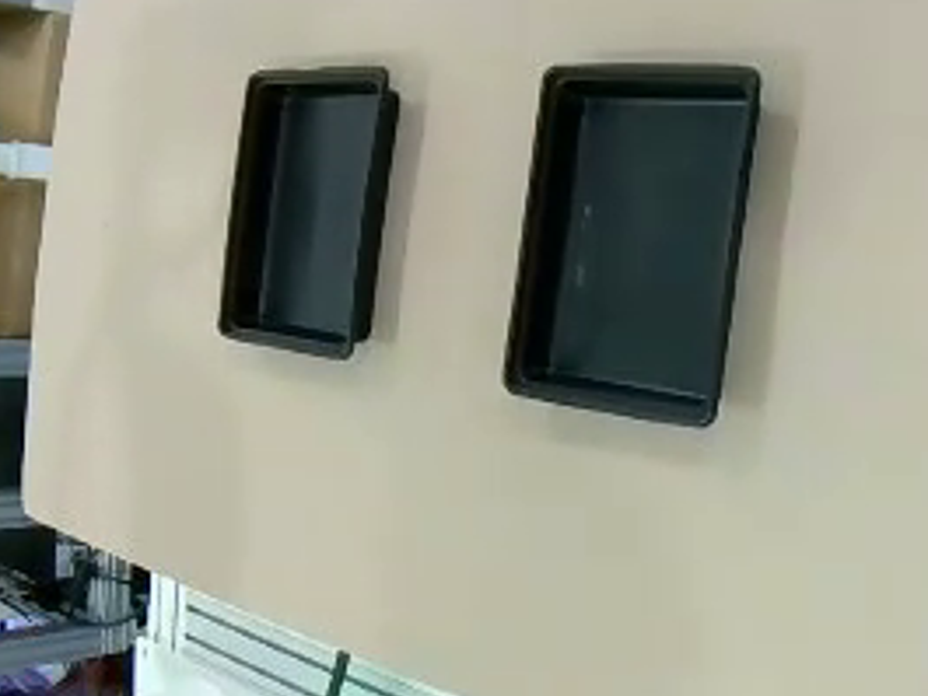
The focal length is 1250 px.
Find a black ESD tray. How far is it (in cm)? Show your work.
Location: (628, 260)
Edge pixels: (609, 412), (655, 69)
Size in pixels = √((655 - 609)² + (412 - 69)²) = 346 px
Actual size ≈ 19.1 cm
Distance = focal length · actual size / size in pixels = 1250 · 19.1 / 346 = 69.0 cm
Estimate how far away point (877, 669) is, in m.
0.632
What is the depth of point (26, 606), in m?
2.353
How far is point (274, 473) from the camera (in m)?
0.871
